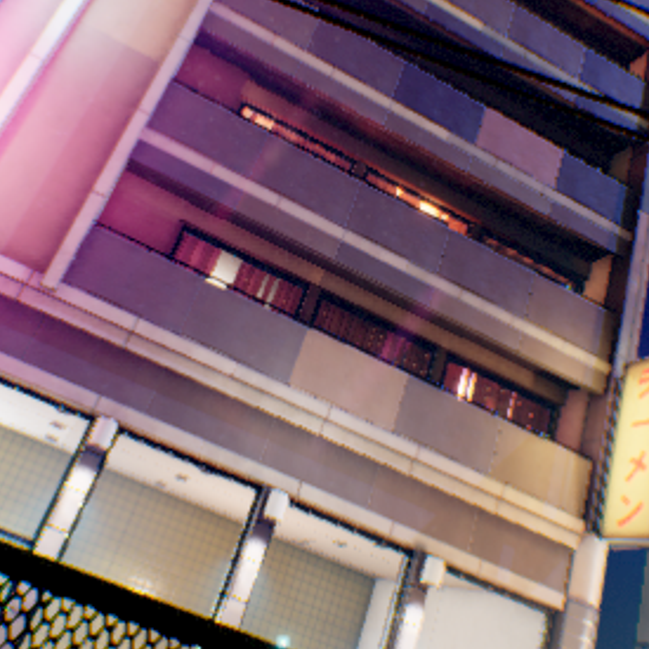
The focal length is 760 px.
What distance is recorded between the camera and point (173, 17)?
44.9 feet

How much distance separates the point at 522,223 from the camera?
56.2 ft

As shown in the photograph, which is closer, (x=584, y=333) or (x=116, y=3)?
(x=116, y=3)

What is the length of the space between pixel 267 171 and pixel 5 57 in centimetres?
484

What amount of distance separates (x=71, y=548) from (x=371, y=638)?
24.8ft

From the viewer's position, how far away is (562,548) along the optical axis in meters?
14.2

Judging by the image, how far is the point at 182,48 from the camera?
13.3 m

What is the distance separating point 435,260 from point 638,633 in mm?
17604

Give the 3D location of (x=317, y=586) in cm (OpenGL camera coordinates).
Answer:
(-20, -654, -1994)

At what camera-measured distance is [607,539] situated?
13.4 metres

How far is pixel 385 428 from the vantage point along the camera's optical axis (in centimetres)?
1319

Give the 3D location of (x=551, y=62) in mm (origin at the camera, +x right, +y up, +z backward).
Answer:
(5184, 6047, -16880)

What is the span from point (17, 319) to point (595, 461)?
415 inches

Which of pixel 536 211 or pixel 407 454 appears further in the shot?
pixel 536 211

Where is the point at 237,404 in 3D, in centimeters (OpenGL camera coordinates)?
(-144, -126, -1251)

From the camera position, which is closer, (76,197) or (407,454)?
(76,197)

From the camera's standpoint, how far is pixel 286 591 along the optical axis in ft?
64.4

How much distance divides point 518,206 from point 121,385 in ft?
31.2

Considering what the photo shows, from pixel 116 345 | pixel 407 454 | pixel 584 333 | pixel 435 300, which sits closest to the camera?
pixel 116 345

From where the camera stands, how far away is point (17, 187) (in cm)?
1190

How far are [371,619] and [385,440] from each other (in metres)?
8.61

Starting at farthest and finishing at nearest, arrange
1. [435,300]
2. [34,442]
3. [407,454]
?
[34,442], [435,300], [407,454]

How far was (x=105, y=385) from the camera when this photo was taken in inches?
464
